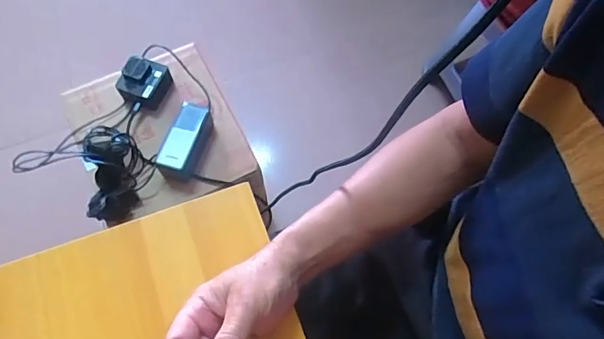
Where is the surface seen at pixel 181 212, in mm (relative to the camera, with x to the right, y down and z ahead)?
(-127, 45, 456)

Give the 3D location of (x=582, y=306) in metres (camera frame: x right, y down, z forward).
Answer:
(0.186, 0.091, 0.285)

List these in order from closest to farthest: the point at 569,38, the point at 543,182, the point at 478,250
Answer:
the point at 569,38
the point at 543,182
the point at 478,250

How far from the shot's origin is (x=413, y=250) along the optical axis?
49.8 centimetres

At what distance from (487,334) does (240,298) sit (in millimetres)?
222

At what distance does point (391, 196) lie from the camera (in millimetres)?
421

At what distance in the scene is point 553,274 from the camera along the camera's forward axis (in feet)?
1.023

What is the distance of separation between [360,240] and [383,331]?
0.171 meters

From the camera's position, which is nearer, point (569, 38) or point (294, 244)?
point (569, 38)

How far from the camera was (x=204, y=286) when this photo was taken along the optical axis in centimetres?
36.6

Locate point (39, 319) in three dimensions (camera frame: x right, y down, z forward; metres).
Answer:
(-0.248, 0.142, 0.406)

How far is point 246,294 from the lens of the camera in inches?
13.73

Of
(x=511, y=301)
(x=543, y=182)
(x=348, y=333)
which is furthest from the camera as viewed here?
(x=348, y=333)

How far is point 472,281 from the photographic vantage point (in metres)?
0.406

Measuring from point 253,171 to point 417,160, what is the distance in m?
0.407

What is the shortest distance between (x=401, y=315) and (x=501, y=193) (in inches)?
8.64

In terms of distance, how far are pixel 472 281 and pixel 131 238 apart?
33.9cm

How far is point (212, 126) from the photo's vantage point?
0.796 meters

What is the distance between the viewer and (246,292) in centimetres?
35.0

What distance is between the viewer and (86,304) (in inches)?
16.40

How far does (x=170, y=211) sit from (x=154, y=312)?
102mm

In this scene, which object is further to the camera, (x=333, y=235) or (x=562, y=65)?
(x=333, y=235)

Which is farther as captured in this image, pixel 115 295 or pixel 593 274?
pixel 115 295
